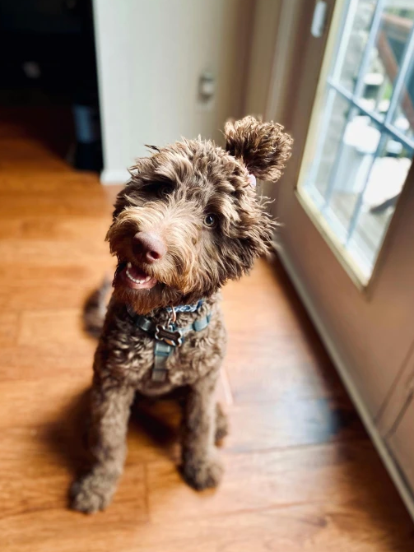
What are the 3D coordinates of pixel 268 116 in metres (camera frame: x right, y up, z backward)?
(0.25, 0.64, -1.86)

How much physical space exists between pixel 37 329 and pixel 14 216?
75 centimetres

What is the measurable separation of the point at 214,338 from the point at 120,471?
1.46ft

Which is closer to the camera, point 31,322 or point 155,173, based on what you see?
point 155,173

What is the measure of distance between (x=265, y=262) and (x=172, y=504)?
3.46ft

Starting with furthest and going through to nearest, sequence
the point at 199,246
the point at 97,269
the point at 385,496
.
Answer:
the point at 97,269, the point at 385,496, the point at 199,246

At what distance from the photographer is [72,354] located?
1.43 metres

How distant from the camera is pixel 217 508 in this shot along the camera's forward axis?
1.12 metres

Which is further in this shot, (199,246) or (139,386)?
(139,386)

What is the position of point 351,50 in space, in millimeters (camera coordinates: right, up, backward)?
(454, 707, -1464)

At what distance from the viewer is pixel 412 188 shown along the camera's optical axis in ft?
3.57

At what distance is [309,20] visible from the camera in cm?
156

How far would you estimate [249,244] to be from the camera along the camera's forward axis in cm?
78

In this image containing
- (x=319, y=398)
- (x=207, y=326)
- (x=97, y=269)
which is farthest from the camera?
(x=97, y=269)

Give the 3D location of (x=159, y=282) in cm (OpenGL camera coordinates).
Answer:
(-8, -1, -75)

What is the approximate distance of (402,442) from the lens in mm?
1187

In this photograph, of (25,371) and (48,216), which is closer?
(25,371)

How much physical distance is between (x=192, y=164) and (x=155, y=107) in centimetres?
158

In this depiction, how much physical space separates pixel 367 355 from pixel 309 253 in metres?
0.48

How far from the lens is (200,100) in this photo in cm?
221

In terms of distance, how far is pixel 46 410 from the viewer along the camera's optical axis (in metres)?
1.28

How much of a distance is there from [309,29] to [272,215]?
3.42ft

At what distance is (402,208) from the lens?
1.13 m
